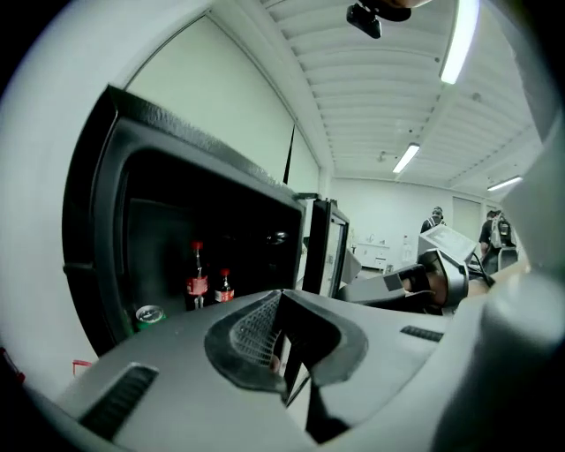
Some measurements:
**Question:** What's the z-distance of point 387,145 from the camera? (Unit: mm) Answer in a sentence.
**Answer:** In this image, the depth of point 387,145 is roughly 2082 millimeters.

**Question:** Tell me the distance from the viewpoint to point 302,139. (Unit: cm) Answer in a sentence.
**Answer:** Looking through the camera, point 302,139 is about 205.6 centimeters away.

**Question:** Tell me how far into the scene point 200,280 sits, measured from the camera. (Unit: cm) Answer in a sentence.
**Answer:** The range from the camera to point 200,280 is 26.9 centimeters.

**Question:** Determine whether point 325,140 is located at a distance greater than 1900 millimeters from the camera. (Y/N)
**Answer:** Y.

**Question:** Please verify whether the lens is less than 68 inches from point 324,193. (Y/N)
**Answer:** N.

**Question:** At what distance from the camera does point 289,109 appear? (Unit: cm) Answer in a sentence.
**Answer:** Point 289,109 sits 148.3 centimeters from the camera.

